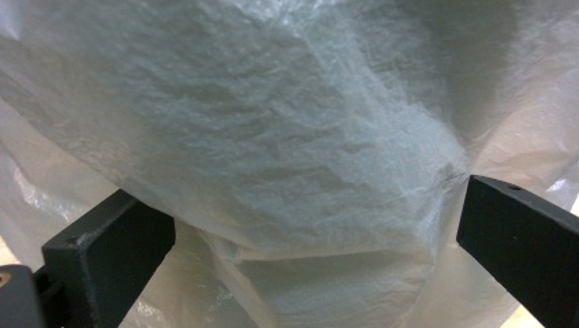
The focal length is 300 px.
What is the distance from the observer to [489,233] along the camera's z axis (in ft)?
0.273

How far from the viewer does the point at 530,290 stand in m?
0.073

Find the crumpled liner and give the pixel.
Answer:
(287, 137)
